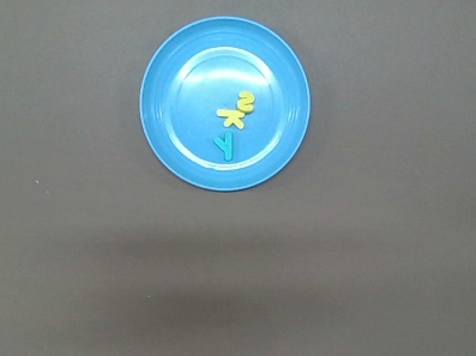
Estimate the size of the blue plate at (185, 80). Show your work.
Physical size ≈ 19.9 cm
Edge pixels: (225, 17), (225, 191)
Size in the image = 191 − 17 = 174 px
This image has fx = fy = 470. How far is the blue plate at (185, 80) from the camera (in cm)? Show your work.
Distance from the camera = focal length × physical size / size in the image = 470 × 19.9 / 174 = 53.8 cm
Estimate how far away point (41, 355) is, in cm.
62.0
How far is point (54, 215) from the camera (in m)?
0.587
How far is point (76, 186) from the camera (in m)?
0.581
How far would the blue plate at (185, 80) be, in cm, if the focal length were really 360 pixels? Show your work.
Distance from the camera = focal length × physical size / size in the image = 360 × 19.9 / 174 = 41.2 cm
